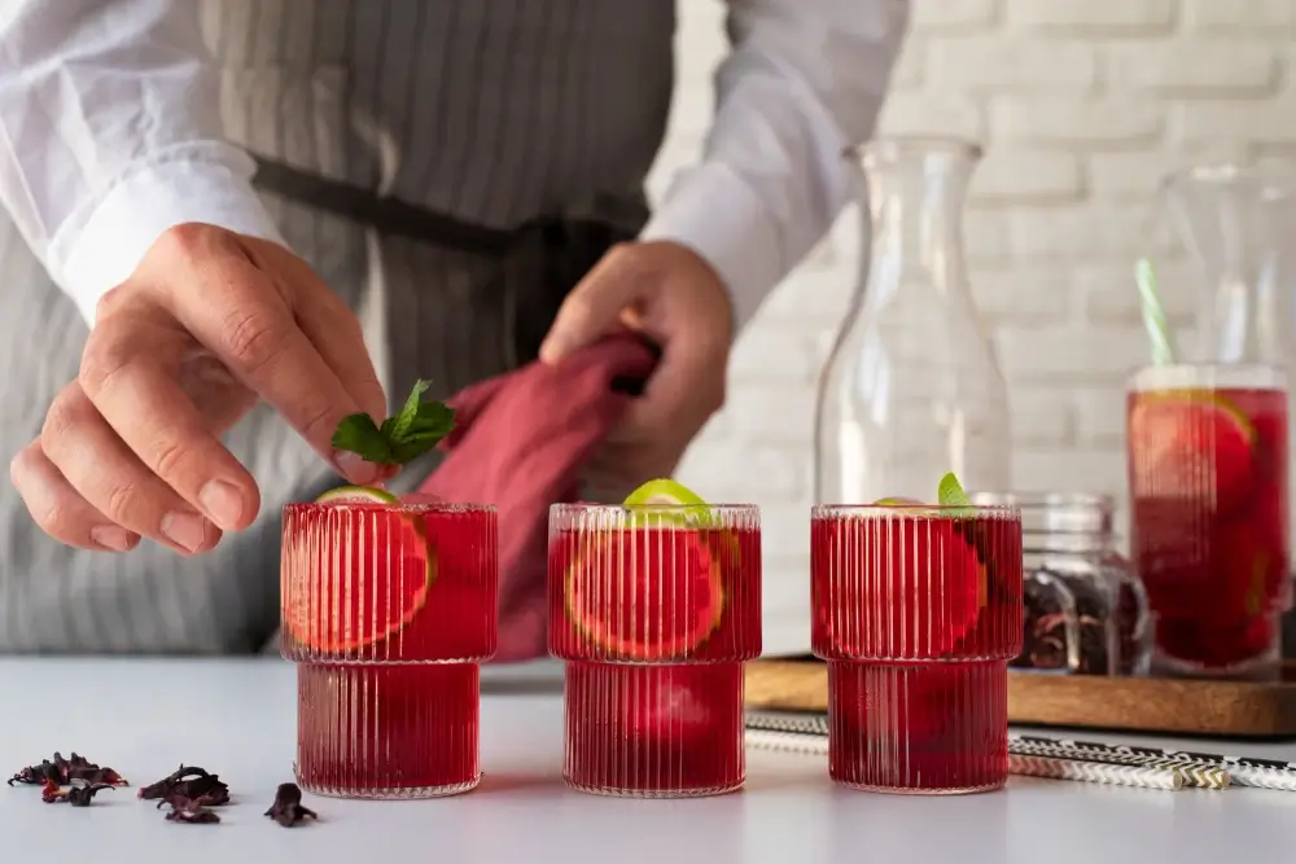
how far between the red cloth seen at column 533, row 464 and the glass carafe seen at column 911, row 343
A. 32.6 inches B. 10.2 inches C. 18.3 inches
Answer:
B
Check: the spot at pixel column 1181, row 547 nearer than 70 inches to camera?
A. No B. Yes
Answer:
B
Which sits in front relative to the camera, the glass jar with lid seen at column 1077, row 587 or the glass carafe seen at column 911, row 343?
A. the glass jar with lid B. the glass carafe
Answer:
A
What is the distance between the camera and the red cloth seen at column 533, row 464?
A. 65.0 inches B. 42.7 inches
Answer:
B
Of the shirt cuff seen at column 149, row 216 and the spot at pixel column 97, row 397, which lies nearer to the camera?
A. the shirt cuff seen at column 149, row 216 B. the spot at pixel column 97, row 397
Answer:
B
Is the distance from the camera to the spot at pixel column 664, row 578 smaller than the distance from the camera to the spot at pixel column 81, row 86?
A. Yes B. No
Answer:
A
